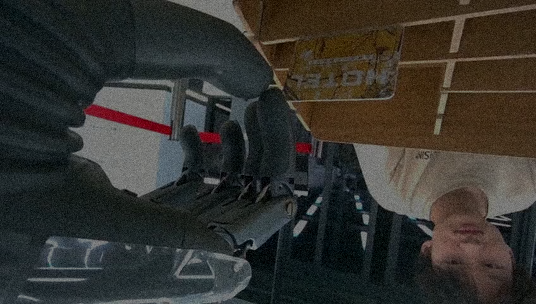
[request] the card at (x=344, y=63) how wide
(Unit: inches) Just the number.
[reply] 2.1
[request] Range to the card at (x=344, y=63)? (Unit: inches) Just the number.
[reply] 5.2
